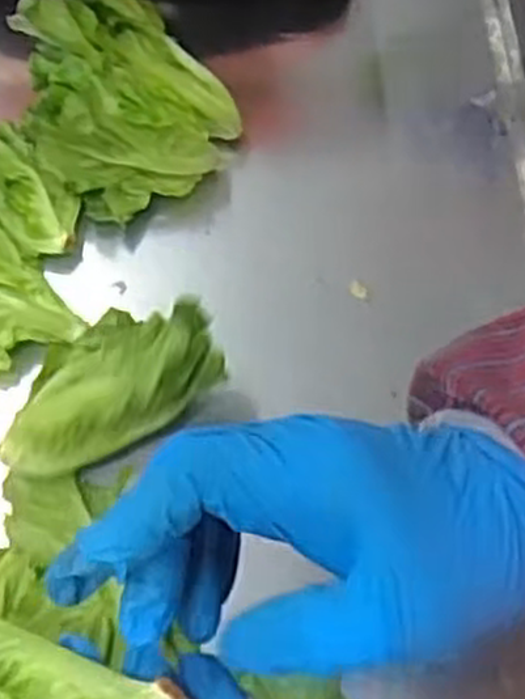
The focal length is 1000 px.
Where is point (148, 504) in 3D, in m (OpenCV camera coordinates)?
(-0.034, 0.045, 0.307)

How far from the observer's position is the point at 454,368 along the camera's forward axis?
350 mm

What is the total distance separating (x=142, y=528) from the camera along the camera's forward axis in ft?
1.011

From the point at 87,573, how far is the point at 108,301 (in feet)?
0.945

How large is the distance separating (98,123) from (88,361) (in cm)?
13.5

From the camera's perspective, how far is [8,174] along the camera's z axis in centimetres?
57.1

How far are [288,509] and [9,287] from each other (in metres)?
0.273

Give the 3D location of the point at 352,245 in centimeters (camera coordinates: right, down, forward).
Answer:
(5.4, -6.3, 59.9)

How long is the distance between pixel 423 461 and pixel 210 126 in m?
0.329

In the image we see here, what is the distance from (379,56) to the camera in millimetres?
689

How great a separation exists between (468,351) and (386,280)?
22.9 centimetres

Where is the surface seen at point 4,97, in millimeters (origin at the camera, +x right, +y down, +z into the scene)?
(-198, -193, 744)

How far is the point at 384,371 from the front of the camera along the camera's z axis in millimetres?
582

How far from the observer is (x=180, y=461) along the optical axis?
30.5cm

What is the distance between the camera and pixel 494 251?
0.596m

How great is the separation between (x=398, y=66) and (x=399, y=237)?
162 millimetres

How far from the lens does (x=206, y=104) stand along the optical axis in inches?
23.05

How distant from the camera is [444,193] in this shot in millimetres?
616
